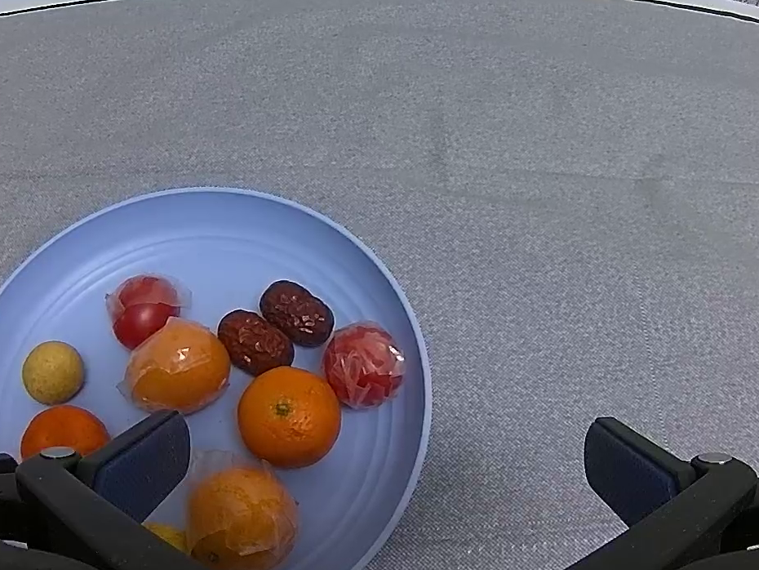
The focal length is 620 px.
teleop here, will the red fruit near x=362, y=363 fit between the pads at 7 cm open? yes
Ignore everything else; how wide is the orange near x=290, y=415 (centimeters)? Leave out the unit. 3.7
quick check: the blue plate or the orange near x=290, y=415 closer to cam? orange
